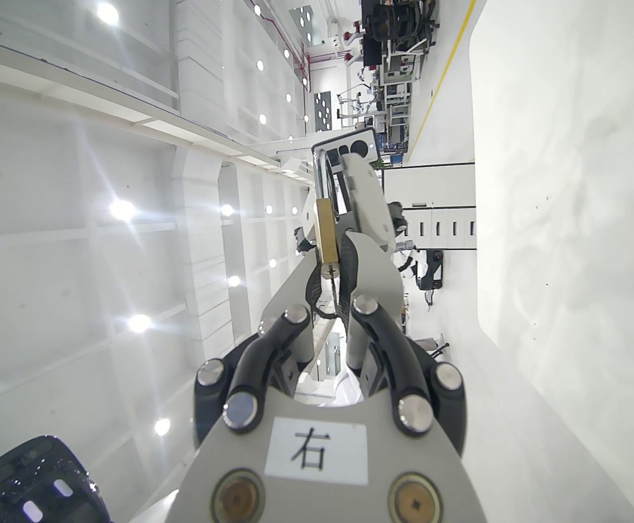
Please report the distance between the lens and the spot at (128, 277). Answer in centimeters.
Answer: Somewhere near 284.9 centimeters.
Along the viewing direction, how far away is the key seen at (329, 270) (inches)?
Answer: The camera is 4.7 inches from the key seen at (329, 270).
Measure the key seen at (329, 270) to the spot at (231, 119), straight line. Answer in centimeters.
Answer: Around 483.8 centimeters.
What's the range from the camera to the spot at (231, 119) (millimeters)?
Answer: 4078 millimeters, roughly.
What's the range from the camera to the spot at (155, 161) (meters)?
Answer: The depth is 3.147 meters.
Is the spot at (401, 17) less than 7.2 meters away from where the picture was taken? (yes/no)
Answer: Yes.
